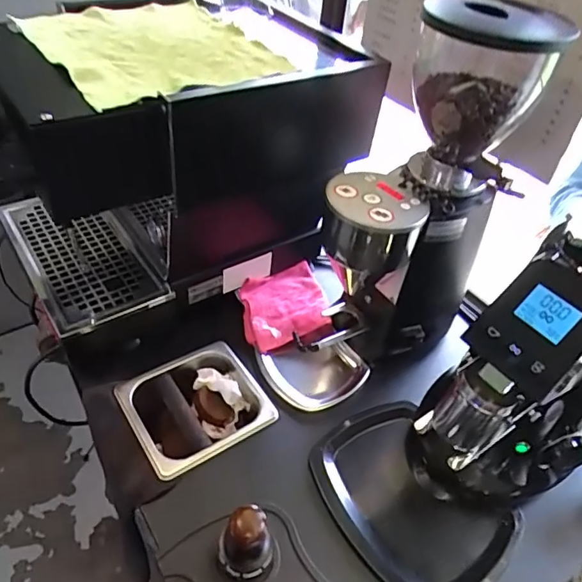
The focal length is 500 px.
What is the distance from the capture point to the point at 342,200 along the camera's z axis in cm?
59.0

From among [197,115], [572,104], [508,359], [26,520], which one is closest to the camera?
[508,359]

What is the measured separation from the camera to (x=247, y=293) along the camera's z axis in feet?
2.702

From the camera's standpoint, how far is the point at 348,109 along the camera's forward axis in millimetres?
688

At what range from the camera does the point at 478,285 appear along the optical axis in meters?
0.806

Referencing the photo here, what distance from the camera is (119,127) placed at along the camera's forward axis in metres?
0.491

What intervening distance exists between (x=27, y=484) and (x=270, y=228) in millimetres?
1239

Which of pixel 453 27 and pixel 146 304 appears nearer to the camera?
pixel 453 27

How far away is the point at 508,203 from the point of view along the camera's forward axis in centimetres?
73.5

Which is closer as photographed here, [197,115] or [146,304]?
[197,115]

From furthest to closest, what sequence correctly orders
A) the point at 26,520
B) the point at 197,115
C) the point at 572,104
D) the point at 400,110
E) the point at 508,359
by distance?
the point at 26,520 > the point at 400,110 > the point at 572,104 > the point at 197,115 > the point at 508,359

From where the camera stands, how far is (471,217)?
0.632 m

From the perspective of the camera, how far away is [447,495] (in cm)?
63.6

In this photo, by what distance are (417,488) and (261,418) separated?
0.230 m

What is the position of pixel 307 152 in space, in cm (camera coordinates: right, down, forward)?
(2.3, -19.9, 72.0)

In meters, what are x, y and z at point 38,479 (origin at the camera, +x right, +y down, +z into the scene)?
(-0.766, 0.570, 1.515)

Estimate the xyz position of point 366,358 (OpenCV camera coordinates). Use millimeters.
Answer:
(115, 103, 761)

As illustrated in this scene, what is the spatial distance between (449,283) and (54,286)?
1.814 feet

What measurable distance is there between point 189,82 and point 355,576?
0.593 m

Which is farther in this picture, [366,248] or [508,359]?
[366,248]

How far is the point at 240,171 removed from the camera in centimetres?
70.9

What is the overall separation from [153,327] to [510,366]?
1.627ft

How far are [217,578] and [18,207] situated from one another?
0.614 m
